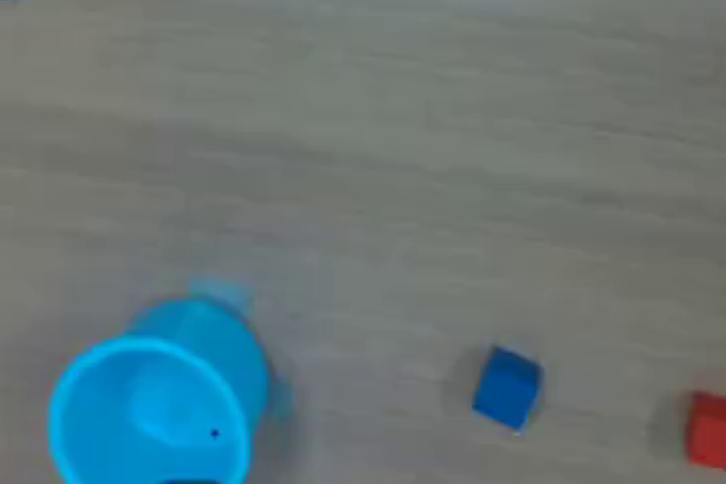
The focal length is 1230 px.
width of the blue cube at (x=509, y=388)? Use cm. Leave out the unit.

3

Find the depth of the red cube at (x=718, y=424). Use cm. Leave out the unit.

58

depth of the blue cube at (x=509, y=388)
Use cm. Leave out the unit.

59

